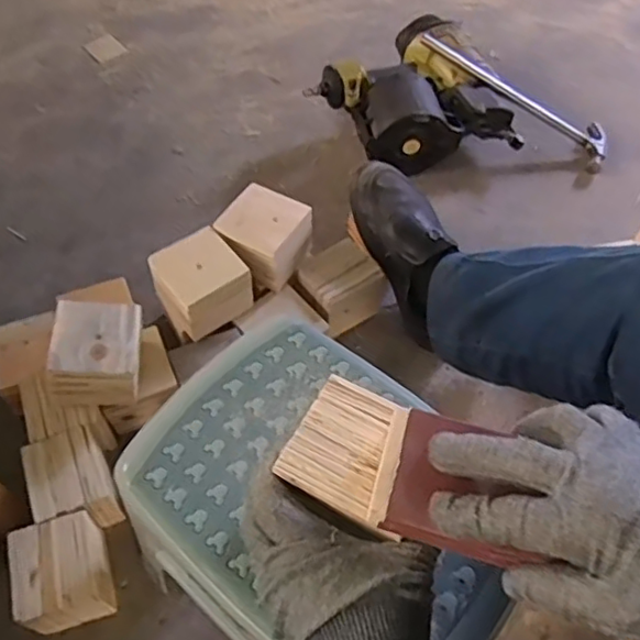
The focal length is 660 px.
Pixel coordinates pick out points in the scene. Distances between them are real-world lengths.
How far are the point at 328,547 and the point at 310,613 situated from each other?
0.04m

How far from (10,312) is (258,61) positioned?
689 millimetres

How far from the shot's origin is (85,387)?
29.60 inches

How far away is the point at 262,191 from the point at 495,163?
46.8 cm

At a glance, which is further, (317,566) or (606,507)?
(317,566)

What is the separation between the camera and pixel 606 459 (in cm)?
34.8

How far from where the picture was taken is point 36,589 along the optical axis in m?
0.68

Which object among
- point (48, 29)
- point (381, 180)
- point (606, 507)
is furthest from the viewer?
point (48, 29)

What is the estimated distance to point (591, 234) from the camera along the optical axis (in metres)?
1.08

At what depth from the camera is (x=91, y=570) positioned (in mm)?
698

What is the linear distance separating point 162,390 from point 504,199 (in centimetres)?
65.6

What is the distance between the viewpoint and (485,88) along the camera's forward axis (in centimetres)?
112.3

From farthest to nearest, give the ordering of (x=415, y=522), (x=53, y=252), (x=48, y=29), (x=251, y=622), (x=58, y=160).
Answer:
(x=48, y=29), (x=58, y=160), (x=53, y=252), (x=251, y=622), (x=415, y=522)

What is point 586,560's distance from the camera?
0.33 m

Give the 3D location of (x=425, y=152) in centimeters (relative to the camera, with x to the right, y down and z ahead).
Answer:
(17.9, -28.6, 112.4)

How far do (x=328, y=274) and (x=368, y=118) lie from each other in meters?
0.33

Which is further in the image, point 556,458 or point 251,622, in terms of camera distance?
point 251,622

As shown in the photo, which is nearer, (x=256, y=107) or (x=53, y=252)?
(x=53, y=252)

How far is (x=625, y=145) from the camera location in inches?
45.81

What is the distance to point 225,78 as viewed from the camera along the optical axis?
128.2 cm

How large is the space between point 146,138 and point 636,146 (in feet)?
2.87

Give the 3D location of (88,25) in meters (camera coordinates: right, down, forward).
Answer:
(-0.490, -0.623, 1.397)

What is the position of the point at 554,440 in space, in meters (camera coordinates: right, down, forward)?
(0.135, 0.069, 0.378)
